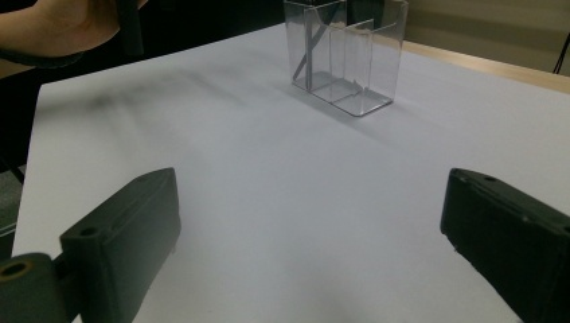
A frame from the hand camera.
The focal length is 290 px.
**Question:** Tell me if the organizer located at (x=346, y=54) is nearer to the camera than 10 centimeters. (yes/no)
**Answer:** No.

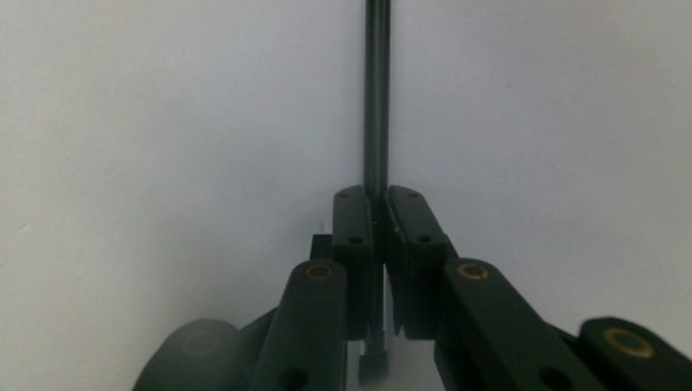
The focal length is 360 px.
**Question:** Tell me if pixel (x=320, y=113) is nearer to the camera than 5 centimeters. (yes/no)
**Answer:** No.

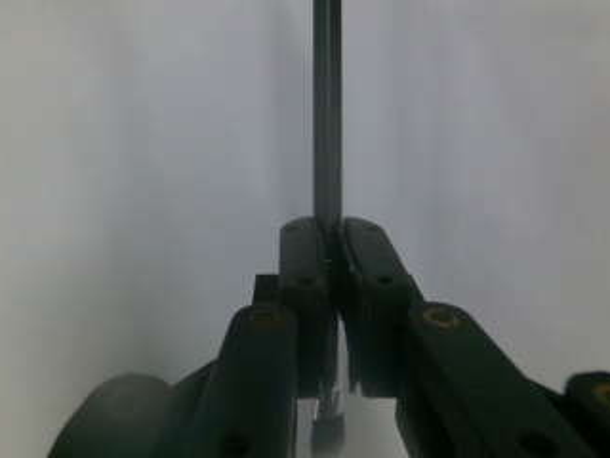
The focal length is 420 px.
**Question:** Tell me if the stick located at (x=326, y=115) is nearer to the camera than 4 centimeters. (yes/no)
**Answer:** No.

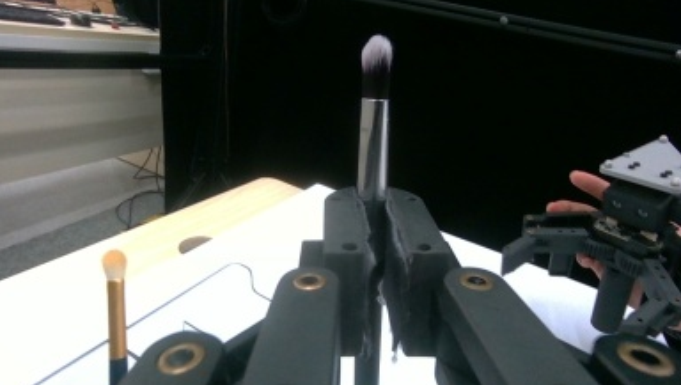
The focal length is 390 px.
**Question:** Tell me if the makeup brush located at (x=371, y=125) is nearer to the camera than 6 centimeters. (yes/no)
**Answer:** No.

